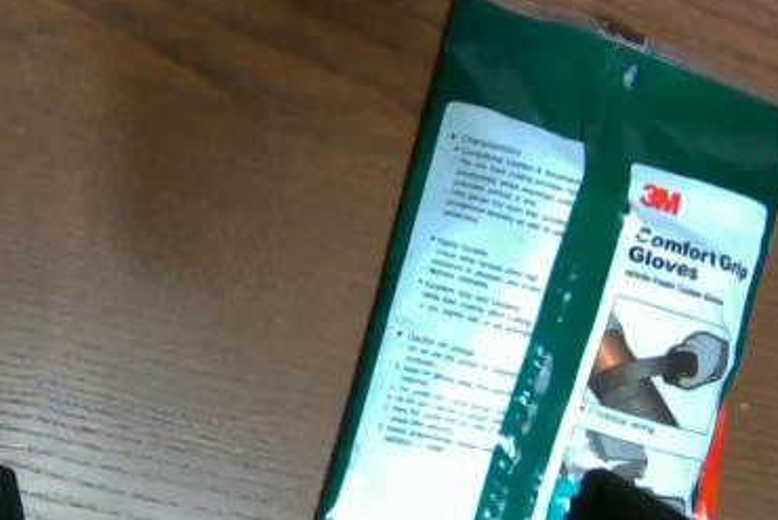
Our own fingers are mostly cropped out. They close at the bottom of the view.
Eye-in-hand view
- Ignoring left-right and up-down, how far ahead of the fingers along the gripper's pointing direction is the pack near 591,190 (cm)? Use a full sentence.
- The gripper's remaining advance to be level with the pack near 591,190 is 15.0cm.
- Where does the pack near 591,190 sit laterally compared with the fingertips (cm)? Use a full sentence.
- Measured left/right from the fingertips, the pack near 591,190 sits 10.3cm right.
